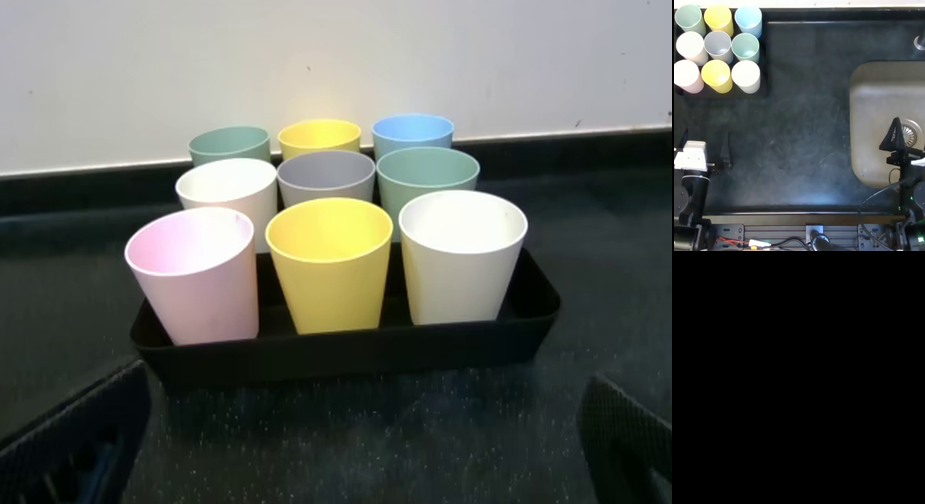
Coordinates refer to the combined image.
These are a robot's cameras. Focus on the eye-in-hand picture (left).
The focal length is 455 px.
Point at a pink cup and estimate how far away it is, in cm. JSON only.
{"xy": [192, 273], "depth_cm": 23.6}
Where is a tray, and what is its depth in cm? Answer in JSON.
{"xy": [350, 356], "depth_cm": 26.9}
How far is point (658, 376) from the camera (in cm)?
27.0
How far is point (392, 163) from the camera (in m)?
0.35
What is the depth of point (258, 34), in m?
0.42
